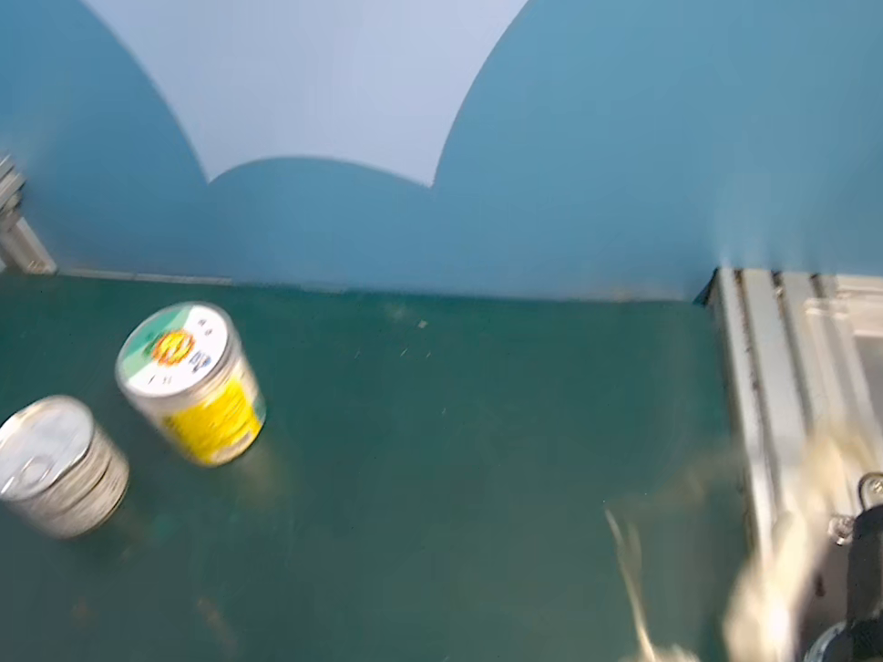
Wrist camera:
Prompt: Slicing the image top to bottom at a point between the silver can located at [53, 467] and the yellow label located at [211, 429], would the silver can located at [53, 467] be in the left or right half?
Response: left

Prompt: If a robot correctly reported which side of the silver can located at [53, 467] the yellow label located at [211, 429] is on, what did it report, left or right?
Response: right

